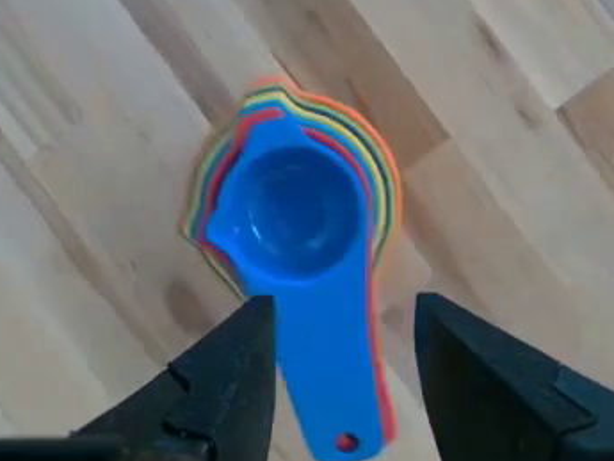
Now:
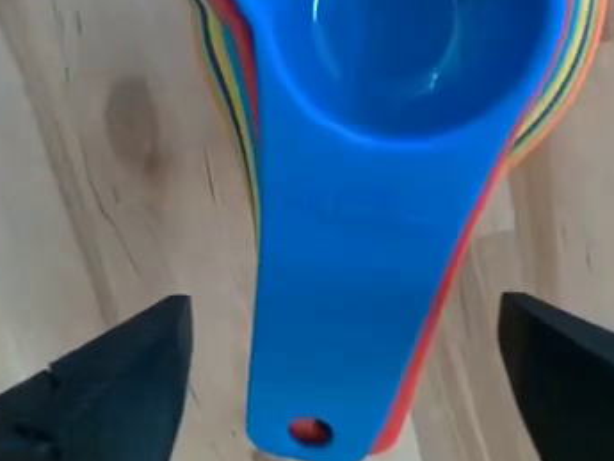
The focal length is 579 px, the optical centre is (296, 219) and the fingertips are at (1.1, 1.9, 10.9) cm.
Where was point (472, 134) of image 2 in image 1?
[348, 261]
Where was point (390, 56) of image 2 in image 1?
[296, 234]
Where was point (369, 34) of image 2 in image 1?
[283, 231]
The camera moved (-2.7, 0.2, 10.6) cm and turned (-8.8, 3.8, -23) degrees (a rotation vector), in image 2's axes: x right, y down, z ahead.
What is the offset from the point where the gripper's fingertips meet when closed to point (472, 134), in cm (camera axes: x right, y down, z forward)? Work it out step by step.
In image 1: (348, 261)
Lens distortion: small
Corrected for the turn = (348, 261) rotated by (8.8, -3.8, 23) degrees = (308, 184)
Parallax in x = 308 - 472 = -164 px
Pixels from centre = 308 - 296 = 12 px
Depth = (focal length × move right - pixels from centre × move ahead) / parallax = (579 × (-2.7) - 12 × 10.6) / (-164) = (-1563.3 - 127.2) / (-164) = -1690.5 / (-164) = 10.3 cm
Right of the camera = (x - centre x) × depth / focal length = (472 - 296) × 10.3 / 579 = 3.1 cm
Down from the camera = (y - centre y) × depth / focal length = (134 - 219) × 10.3 / 579 = -1.5 cm
From the fingertips = (right, down, depth) - fingertips = (3.1, -1.5, 10.3) - (1.1, 1.9, 10.9) = (2.0, -3.4, -0.6) cm
If I closed now, would that point be between the fingertips? no
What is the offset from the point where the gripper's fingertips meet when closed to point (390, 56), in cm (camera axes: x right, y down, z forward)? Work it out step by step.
In image 1: (296, 234)
Lens distortion: small
Corrected for the turn = (296, 234) rotated by (8.8, -3.8, 23) degrees = (270, 138)
Parallax in x = 270 - 390 = -120 px
Pixels from centre = 270 - 296 = -26 px
Depth = (focal length × move right - pixels from centre × move ahead) / parallax = (579 × (-2.7) - (-26) × 10.6) / (-120) = (-1563.3 - (-275.6)) / (-120) = -1287.7 / (-120) = 10.7 cm
Right of the camera = (x - centre x) × depth / focal length = (390 - 296) × 10.7 / 579 = 1.7 cm
Down from the camera = (y - centre y) × depth / focal length = (56 - 219) × 10.7 / 579 = -3.0 cm
From the fingertips = (right, down, depth) - fingertips = (1.7, -3.0, 10.7) - (1.1, 1.9, 10.9) = (0.6, -4.9, -0.2) cm
If I closed now, would that point be between the fingertips? no
